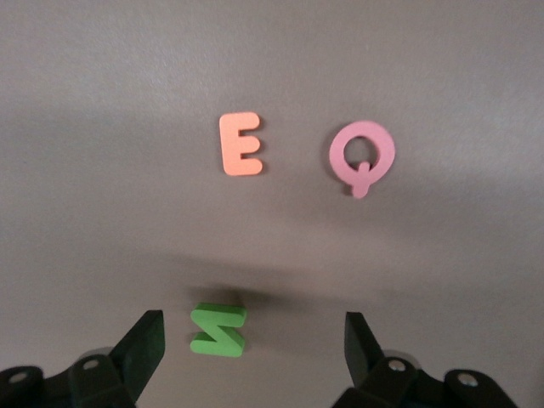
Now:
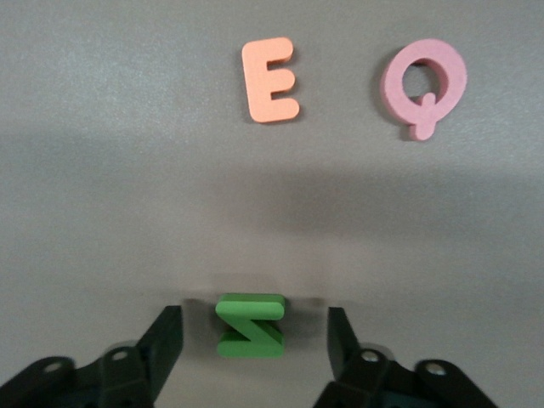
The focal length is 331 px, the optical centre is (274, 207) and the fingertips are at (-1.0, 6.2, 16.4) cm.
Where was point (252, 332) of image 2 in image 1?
[218, 335]
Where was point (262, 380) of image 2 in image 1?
[226, 373]
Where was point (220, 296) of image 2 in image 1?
[195, 304]
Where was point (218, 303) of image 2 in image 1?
[193, 311]
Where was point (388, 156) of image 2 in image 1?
[333, 206]
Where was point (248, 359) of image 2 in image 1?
[215, 356]
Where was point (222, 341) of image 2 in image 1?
[195, 340]
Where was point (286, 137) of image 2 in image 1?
[253, 186]
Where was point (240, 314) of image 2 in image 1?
[209, 320]
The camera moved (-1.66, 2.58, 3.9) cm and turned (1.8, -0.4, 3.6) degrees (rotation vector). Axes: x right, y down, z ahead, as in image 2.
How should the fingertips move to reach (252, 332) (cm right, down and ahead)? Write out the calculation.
In image 1: (218, 335)
Lens distortion: small
Corrected for the turn = (218, 335) rotated by (-1.8, 0.4, -3.6) degrees = (228, 350)
Shift in x = 228 − 252 = -24 px
Pixels from centre = 228 − 274 = -46 px
Depth = (focal length × move right − pixels from centre × move ahead) ÷ shift = (331 × (-1.66) − (-46) × 3.9) ÷ (-24) = (-549.46 − (-179.4)) ÷ (-24) = -370.06 ÷ (-24) = 15.4 cm
Right of the camera = (x − centre x) × depth ÷ focal length = (252 − 274) × 15.4 ÷ 331 = -1.0 cm
Down from the camera = (y − centre y) × depth ÷ focal length = (332 − 207) × 15.4 ÷ 331 = 5.8 cm
From the fingertips = (right, down, depth) − fingertips = (-1.0, 5.8, 15.4) − (-1.0, 6.2, 16.4) = (0.0, -0.4, -1.0) cm
Would closing now pinch that exact spot? yes
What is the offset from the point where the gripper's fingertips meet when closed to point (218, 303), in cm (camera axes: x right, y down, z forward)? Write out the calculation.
In image 1: (193, 311)
Lens distortion: small
Corrected for the turn = (193, 311) rotated by (-1.8, 0.4, -3.6) degrees = (202, 327)
Shift in y = 327 − 303 = 24 px
Pixels from centre = 327 − 207 = 120 px
Depth = (focal length × move down − pixels from centre × move ahead) ÷ shift = (331 × 2.58 − 120 × 3.9) ÷ 24 = (853.98 − 468) ÷ 24 = 385.98 ÷ 24 = 16.1 cm
Right of the camera = (x − centre x) × depth ÷ focal length = (218 − 274) × 16.1 ÷ 331 = -2.7 cm
Down from the camera = (y − centre y) × depth ÷ focal length = (303 − 207) × 16.1 ÷ 331 = 4.7 cm
From the fingertips = (right, down, depth) − fingertips = (-2.7, 4.7, 16.1) − (-1.0, 6.2, 16.4) = (-1.7, -1.5, -0.3) cm
Would closing now pinch that exact spot? maybe
